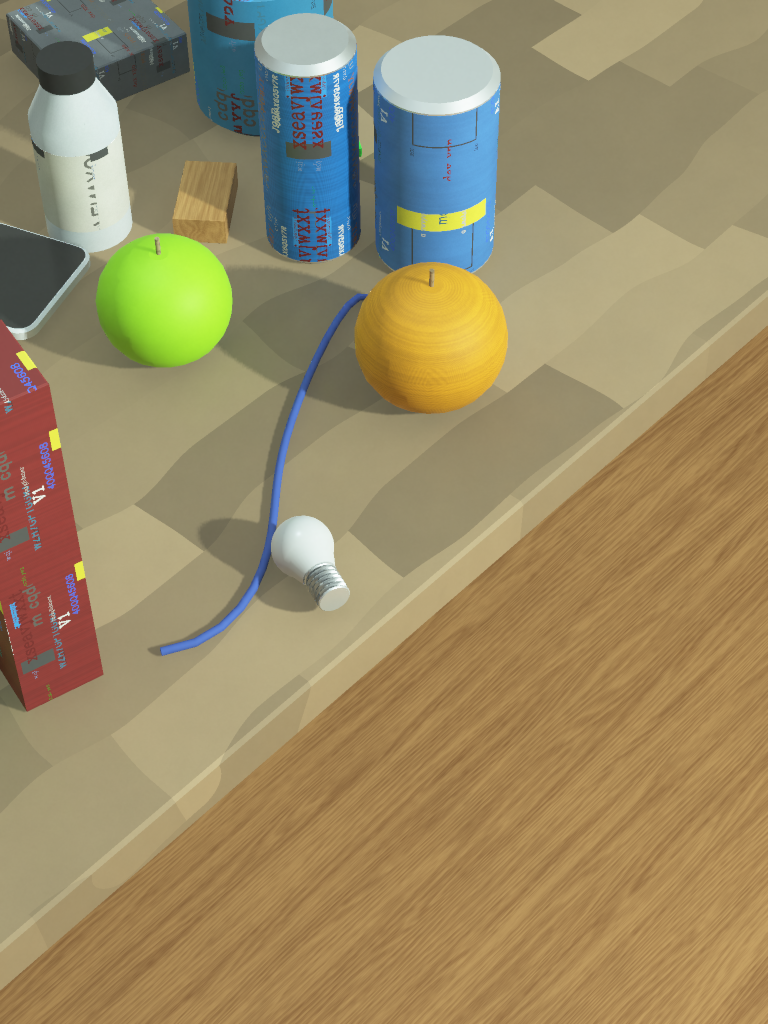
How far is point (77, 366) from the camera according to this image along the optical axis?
1072 millimetres

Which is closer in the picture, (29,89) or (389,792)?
(29,89)

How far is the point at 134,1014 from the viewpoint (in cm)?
158.2

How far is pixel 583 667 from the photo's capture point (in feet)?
5.912

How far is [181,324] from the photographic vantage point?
40.43 inches

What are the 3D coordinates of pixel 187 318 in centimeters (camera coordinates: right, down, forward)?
(-10.0, -9.9, 102.7)

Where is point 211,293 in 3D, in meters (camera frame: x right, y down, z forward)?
(-0.088, -0.112, 1.034)

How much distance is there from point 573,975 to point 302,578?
2.475ft

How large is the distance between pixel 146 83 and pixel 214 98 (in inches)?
2.53

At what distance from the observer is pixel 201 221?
44.26 inches

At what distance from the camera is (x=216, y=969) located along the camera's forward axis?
1.607 metres

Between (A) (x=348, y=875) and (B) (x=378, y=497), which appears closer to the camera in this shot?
(B) (x=378, y=497)

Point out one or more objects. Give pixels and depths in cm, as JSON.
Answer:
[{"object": "bulb", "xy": [310, 559], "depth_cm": 95.0}]

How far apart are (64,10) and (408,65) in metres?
0.294

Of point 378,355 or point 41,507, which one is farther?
point 378,355

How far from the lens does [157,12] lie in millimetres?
1233

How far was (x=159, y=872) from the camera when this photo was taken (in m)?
1.666

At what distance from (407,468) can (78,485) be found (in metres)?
0.166
